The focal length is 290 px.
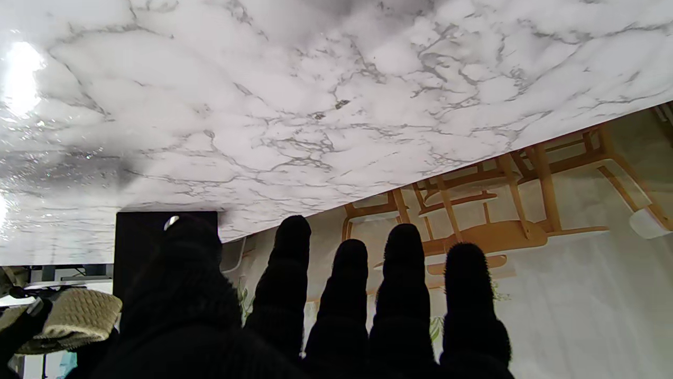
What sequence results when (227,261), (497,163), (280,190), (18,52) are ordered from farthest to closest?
(227,261), (497,163), (280,190), (18,52)

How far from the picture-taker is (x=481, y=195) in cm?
60.1

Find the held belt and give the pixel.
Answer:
(72, 319)

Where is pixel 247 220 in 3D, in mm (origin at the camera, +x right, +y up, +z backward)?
(-182, -65, -584)

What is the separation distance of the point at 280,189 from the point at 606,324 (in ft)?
1.848

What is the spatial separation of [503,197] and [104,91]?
0.634 metres

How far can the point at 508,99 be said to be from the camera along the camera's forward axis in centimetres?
28.1

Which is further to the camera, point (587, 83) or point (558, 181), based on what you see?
point (558, 181)

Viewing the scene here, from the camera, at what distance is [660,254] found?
1.529ft

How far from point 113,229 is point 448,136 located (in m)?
0.573

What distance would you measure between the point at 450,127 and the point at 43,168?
0.415 m

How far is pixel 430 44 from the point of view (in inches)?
7.79

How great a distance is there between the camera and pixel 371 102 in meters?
0.255

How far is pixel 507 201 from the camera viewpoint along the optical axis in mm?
580

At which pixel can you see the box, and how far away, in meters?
[140, 237], 0.427 meters

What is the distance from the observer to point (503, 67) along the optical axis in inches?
9.19

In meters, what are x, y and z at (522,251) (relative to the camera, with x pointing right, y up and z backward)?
(0.349, -0.117, -0.544)

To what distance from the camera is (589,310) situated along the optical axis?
0.474 m

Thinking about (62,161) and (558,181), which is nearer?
(62,161)
